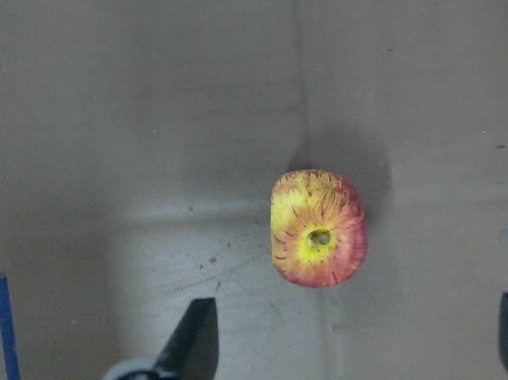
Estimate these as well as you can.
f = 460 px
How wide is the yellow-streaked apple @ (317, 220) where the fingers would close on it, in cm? Close to 5.3 cm.
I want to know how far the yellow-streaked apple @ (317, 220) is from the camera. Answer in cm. Roughly 25.4 cm.
